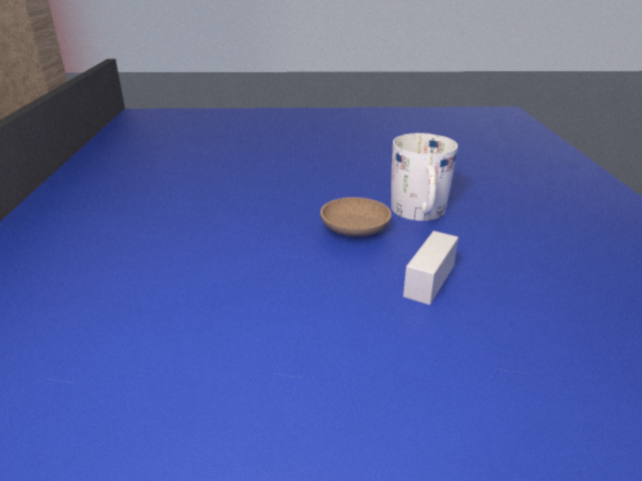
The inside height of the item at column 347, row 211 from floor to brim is 2.0 centimetres.
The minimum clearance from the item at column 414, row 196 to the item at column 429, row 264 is 6.7 centimetres.
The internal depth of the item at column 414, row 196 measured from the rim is 10.0 centimetres.
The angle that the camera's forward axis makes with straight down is 60 degrees.
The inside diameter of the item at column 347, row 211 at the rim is 9.1 centimetres.
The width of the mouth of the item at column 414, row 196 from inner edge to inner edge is 8.7 centimetres.
